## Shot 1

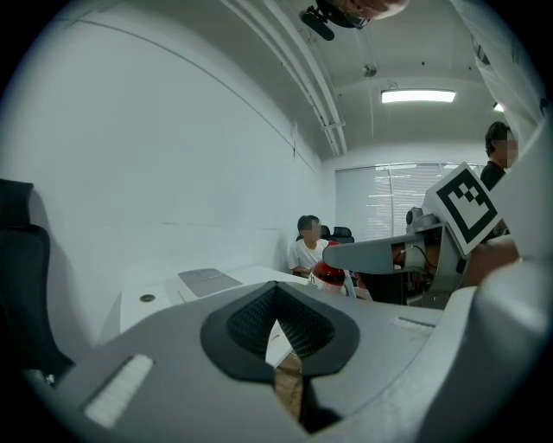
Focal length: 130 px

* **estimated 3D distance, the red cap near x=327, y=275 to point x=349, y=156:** 3.1 m.
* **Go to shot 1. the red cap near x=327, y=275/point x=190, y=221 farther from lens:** Point x=190, y=221.
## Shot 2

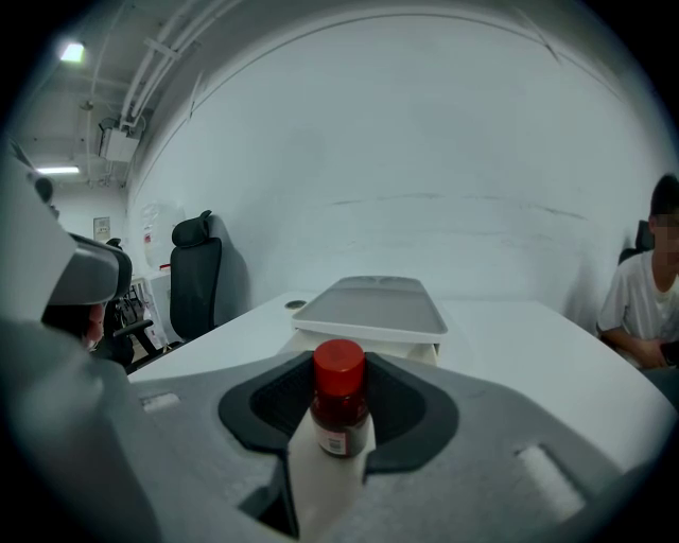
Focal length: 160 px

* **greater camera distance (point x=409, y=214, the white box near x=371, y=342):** Point x=409, y=214.
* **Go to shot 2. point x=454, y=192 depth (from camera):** 0.4 m.
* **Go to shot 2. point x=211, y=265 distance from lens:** 0.6 m.
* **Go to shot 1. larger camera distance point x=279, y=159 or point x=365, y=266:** Point x=279, y=159.
